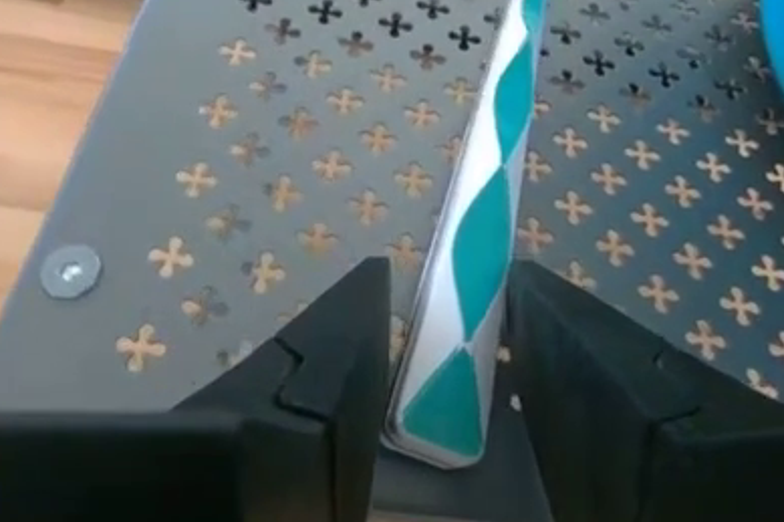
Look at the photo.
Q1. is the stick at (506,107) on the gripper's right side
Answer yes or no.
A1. Yes

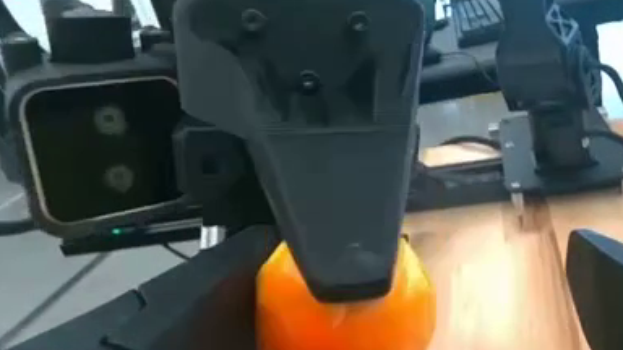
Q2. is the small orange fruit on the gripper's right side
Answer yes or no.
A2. No

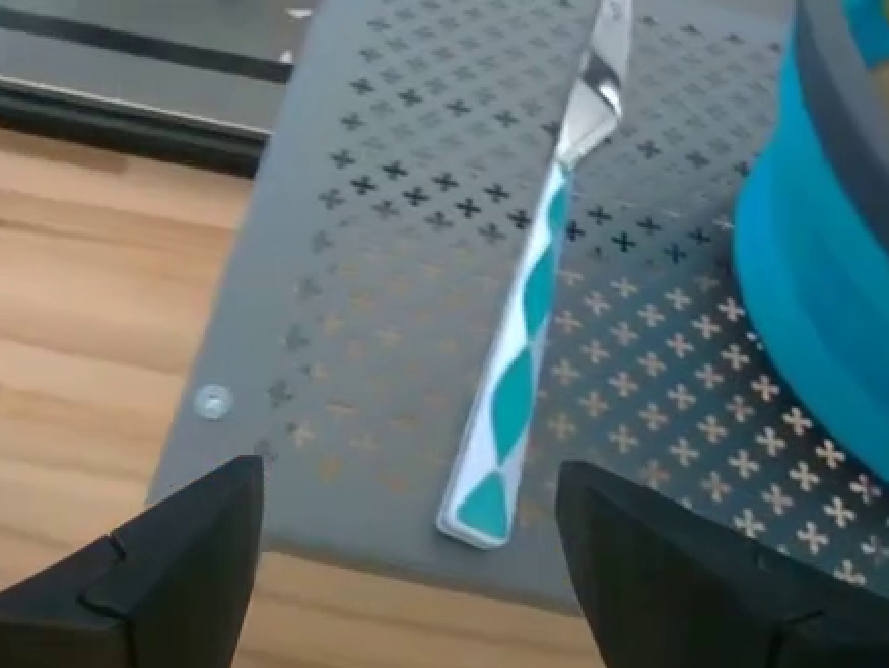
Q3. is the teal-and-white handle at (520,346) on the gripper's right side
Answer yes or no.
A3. Yes

